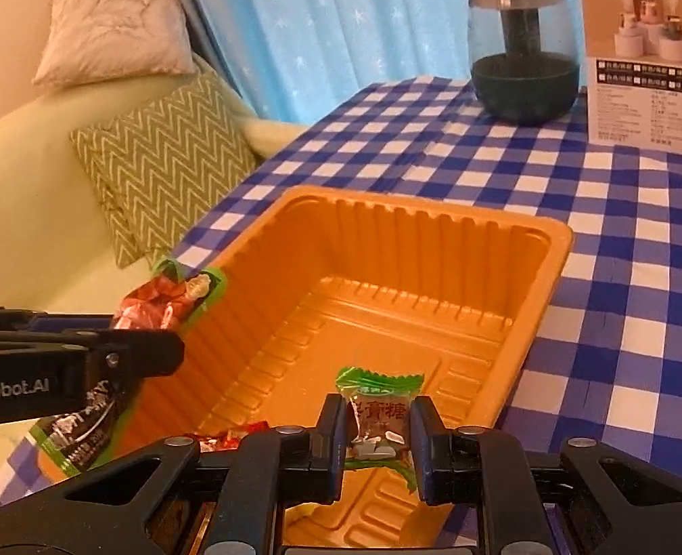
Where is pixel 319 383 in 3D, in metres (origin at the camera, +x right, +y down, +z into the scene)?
(-0.014, 0.067, 0.316)

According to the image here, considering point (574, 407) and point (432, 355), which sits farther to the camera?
point (432, 355)

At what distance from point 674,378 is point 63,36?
145.0cm

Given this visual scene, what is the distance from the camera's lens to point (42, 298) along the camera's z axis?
115.1cm

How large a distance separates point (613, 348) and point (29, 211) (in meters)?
1.260

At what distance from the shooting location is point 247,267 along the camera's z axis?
1.135 ft

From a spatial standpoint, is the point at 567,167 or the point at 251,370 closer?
the point at 251,370

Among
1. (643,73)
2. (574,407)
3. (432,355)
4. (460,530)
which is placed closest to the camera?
(460,530)

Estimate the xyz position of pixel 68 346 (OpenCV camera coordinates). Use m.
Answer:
(-0.079, 0.019, 0.132)

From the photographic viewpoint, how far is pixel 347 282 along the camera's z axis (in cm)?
38.3

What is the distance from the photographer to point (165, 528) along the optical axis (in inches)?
2.71

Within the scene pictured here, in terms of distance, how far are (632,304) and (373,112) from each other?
45.9 centimetres

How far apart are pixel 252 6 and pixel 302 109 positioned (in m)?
0.323

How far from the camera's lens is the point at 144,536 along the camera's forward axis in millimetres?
59

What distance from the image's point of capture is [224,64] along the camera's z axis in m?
1.390

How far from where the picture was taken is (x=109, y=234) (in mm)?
1238

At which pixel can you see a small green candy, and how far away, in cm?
[379, 415], 13.2 cm

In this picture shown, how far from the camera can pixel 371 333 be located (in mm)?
337
